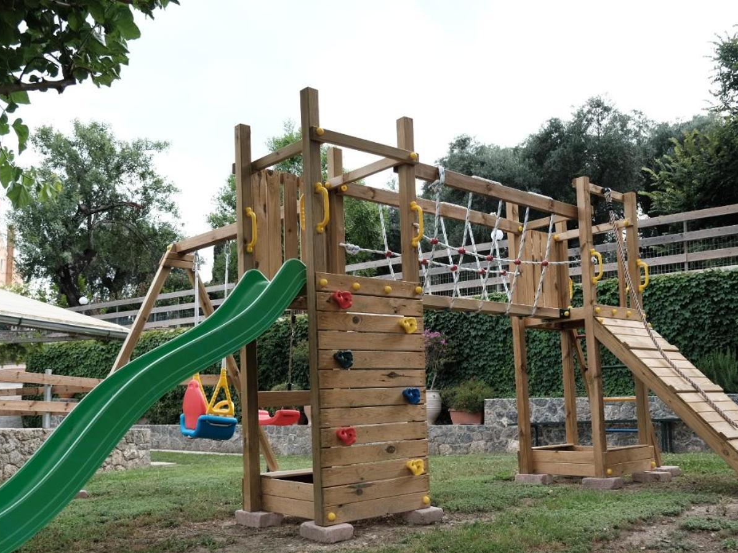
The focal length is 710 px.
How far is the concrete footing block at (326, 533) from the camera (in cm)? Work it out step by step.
Edges: (298, 530), (353, 533)
Real span: about 38.1 cm
Apparent span = sqrt((353 - 298)^2 + (533 - 530)^2) = 55 px
Depth = focal length * real span / apparent span = 710 * 38.1 / 55 = 491.8 cm
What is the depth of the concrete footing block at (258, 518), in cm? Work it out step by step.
Edges: (234, 516), (282, 520)
Real span: about 38.0 cm
Apparent span = sqrt((282 - 234)^2 + (520 - 516)^2) = 48 px
Depth = focal length * real span / apparent span = 710 * 38.0 / 48 = 562.1 cm
